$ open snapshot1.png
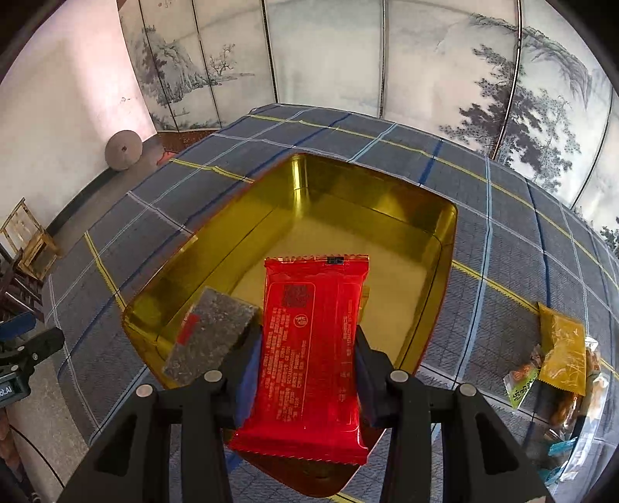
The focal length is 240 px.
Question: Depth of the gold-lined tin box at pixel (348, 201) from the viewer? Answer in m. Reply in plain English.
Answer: Depth: 0.248 meters.

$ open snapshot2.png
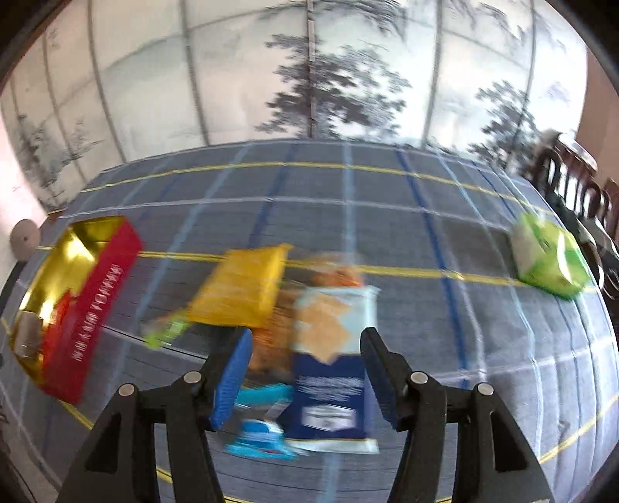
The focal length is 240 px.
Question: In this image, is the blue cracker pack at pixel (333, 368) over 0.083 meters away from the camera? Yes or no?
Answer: yes

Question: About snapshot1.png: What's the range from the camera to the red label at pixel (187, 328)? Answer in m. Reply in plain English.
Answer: Roughly 0.113 meters.

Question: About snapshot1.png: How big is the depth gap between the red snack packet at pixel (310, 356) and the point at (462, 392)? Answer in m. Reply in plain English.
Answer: The red snack packet at pixel (310, 356) is 0.040 meters farther back.

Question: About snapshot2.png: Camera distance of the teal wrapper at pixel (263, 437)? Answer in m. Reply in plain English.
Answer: Looks like 0.118 meters.

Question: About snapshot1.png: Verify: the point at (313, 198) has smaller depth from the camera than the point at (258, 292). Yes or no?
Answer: no

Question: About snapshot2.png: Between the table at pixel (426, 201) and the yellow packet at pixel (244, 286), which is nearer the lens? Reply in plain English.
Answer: Pretty sure it's the yellow packet.

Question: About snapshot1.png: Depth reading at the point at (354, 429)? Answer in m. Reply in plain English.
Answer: It's about 0.080 meters away.

